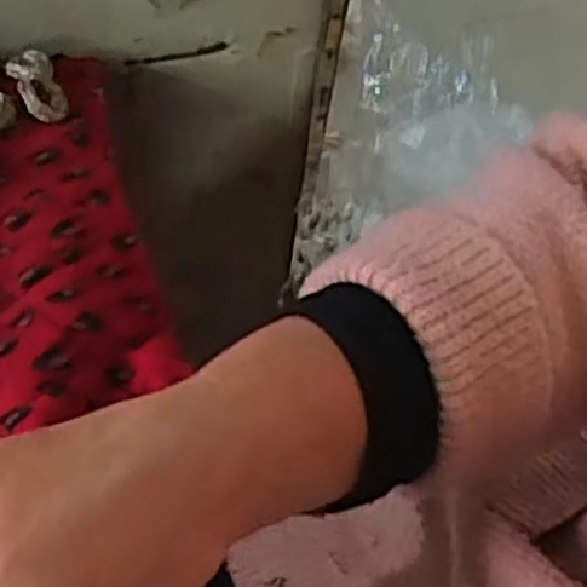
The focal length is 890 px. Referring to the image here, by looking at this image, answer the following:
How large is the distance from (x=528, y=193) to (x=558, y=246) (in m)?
0.02

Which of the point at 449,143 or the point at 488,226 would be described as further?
the point at 449,143

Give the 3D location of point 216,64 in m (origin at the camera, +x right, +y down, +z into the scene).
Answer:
(-0.042, -0.121, 0.482)

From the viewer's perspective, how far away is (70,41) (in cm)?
45.6

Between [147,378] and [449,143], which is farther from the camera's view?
[449,143]

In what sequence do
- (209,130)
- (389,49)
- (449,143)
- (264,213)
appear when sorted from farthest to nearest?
(389,49)
(449,143)
(264,213)
(209,130)

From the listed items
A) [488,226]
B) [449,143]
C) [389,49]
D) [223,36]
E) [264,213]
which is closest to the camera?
[488,226]

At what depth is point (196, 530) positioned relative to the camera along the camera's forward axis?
0.23 meters

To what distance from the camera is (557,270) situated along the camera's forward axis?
31.2 centimetres

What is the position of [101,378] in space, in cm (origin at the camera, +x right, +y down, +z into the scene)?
(-7.6, 3.3, 34.5)

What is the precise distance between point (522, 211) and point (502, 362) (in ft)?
0.18

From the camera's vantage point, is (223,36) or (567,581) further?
(223,36)

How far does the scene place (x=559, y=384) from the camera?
32.0 centimetres

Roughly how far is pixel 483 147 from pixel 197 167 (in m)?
0.72

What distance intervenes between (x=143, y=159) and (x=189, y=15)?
0.374 feet

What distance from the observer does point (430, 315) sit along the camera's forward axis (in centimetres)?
28.4

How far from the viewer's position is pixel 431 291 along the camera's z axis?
0.945 feet

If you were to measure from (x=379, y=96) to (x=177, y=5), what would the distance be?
3.433ft

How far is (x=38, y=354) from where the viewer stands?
34.7cm

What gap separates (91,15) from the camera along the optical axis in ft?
1.46

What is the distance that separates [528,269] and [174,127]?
0.899 ft

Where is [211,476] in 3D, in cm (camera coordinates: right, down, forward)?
(-2.1, 4.7, 22.4)

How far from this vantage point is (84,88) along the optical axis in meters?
0.43
